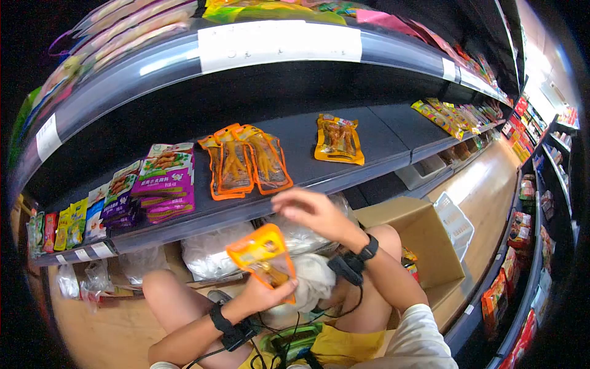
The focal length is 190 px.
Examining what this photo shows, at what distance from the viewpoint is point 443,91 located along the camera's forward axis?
3.018ft

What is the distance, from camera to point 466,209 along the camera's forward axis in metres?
0.935

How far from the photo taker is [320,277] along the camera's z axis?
0.274 meters

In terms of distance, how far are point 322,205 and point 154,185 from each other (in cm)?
29.6

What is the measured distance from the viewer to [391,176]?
831mm

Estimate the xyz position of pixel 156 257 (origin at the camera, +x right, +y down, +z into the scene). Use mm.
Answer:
(-508, 289, 504)

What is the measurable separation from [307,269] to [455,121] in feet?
3.281

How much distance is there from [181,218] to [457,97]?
1783 millimetres

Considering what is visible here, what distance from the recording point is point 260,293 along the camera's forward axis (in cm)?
24.8

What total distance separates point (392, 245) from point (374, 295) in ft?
0.373

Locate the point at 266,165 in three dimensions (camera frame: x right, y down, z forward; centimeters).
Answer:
(-6.4, -2.8, 40.8)

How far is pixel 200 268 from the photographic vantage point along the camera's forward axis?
48.2cm

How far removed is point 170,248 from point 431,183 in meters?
1.292

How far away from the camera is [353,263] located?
29.8 cm

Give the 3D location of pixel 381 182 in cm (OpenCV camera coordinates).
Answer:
(39.4, 2.2, 82.0)

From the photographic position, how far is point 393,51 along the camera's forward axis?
208 millimetres

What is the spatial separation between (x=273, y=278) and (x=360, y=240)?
0.503 ft

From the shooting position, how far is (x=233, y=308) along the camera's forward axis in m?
0.239
